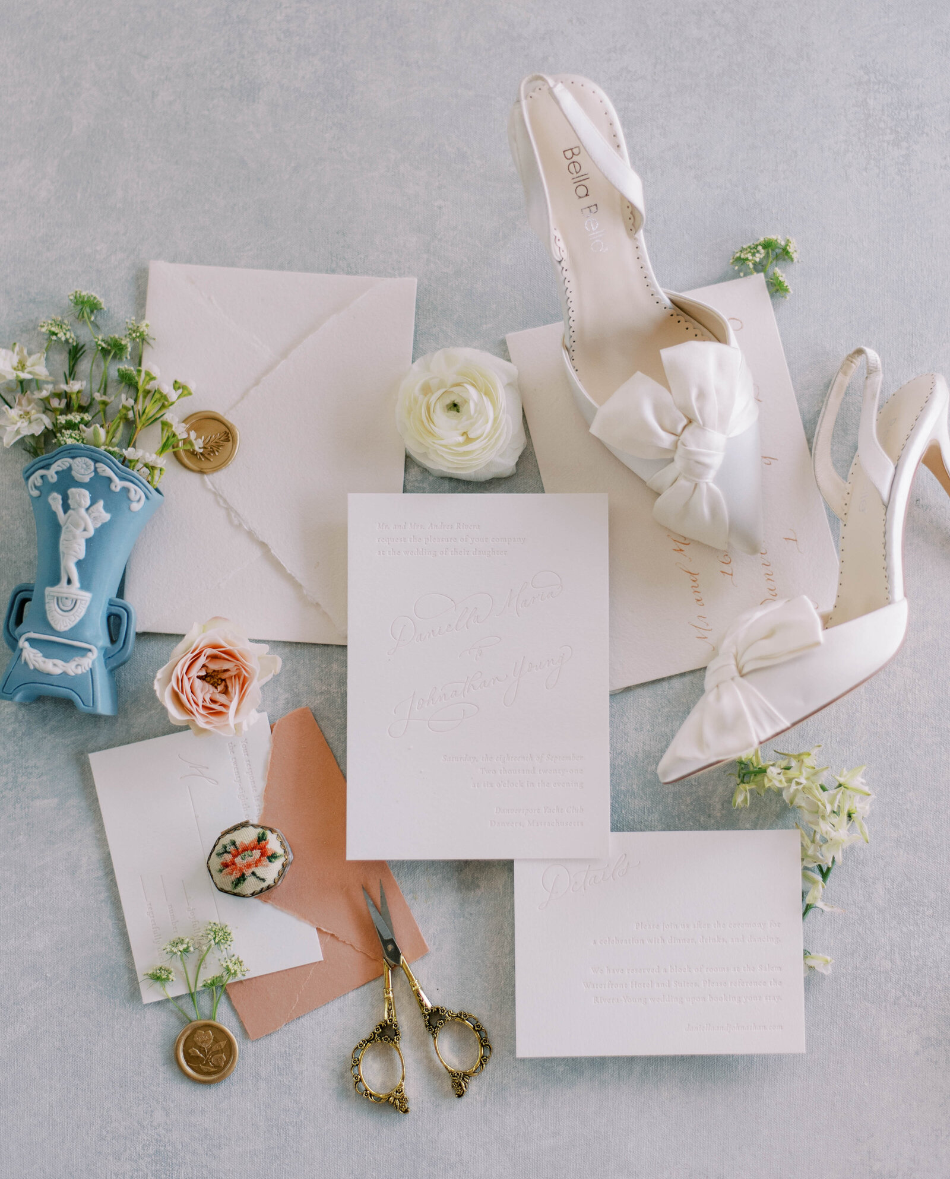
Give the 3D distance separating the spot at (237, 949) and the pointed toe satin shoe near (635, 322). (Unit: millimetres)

353

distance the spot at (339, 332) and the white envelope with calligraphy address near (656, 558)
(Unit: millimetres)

189

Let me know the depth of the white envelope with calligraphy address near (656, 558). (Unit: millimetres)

454

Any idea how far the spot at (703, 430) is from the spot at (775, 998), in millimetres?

262

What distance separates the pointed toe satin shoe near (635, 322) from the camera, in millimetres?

461

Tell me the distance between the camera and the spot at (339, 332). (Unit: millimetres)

461

